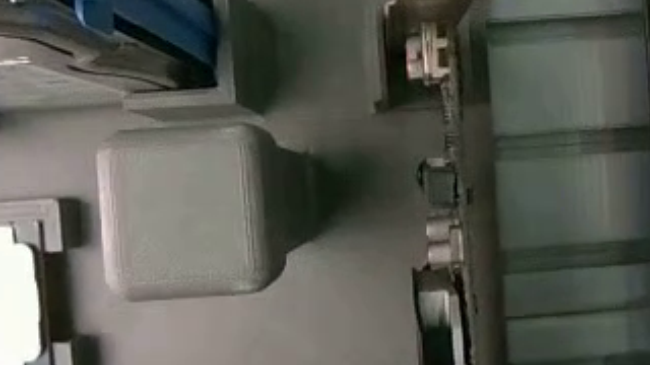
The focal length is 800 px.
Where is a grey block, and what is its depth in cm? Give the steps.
Position in the image: (208, 205)
Endpoints: (202, 127), (213, 295)
Apparent size = sqrt((213 - 202)^2 + (295 - 127)^2) = 168 px
True size: about 2.8 cm
Distance = focal length * true size / apparent size = 800 * 2.8 / 168 = 13.3 cm
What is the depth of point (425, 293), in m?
0.203
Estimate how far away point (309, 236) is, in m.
0.266
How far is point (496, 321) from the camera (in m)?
0.277
